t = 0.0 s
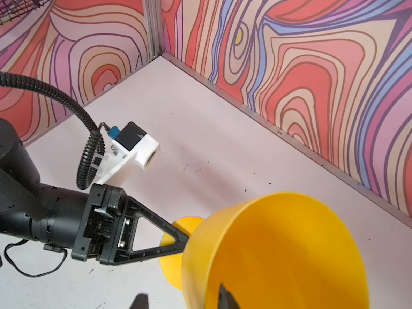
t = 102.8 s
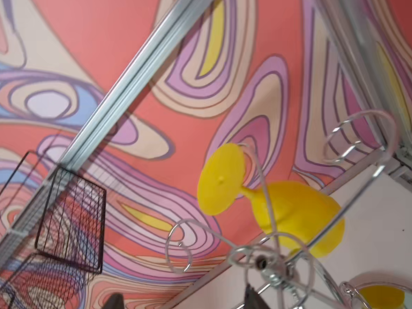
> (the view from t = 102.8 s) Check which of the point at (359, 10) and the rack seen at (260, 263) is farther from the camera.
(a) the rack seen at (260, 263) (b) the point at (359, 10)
b
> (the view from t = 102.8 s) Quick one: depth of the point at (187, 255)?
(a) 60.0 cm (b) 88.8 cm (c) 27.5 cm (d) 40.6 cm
a
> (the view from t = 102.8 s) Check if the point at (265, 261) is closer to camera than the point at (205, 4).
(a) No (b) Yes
b
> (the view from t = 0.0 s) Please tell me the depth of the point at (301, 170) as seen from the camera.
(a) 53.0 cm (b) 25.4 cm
a
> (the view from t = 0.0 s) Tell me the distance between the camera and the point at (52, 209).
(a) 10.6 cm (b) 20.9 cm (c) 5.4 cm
b
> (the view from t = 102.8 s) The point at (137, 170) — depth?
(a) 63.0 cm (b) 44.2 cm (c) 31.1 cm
b
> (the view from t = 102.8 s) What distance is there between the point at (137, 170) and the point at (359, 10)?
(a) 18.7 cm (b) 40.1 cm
b
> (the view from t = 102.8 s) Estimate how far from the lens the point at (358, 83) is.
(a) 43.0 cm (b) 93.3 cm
a
